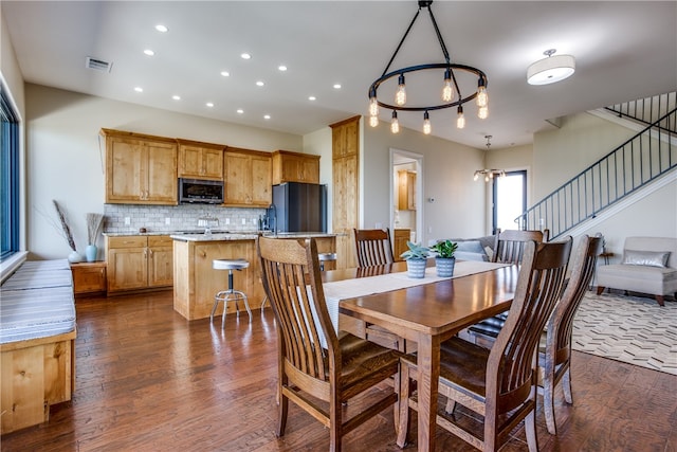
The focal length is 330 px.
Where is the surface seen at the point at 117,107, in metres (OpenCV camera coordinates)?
(-3.56, -1.91, 5.27)

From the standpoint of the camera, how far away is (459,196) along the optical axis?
7.70 m

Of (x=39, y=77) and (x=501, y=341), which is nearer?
(x=501, y=341)

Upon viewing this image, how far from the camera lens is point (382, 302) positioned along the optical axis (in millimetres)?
1570

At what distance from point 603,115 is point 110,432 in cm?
838

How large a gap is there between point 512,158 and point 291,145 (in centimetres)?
548

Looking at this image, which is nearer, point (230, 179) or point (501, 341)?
point (501, 341)

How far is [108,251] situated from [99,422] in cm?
365

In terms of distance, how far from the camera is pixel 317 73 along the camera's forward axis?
407 centimetres

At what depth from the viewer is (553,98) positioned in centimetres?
481

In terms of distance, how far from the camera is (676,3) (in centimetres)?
268

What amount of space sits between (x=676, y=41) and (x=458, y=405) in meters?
4.11

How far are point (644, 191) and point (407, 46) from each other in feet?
15.7

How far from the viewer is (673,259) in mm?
4660

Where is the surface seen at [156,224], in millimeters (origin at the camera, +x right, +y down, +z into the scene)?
(-3159, -18, 5652)

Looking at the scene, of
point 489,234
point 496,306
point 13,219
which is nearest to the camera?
point 496,306

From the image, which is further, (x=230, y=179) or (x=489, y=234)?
(x=489, y=234)

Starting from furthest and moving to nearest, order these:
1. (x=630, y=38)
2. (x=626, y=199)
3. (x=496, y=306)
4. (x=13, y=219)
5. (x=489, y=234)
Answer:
(x=489, y=234) → (x=626, y=199) → (x=13, y=219) → (x=630, y=38) → (x=496, y=306)

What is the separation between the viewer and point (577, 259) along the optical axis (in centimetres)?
156

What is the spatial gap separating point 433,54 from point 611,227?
180 inches

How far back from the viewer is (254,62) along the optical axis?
381 centimetres

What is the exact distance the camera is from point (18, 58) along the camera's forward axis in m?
3.87

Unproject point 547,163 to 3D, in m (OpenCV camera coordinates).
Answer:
(4.41, -1.32, 6.89)
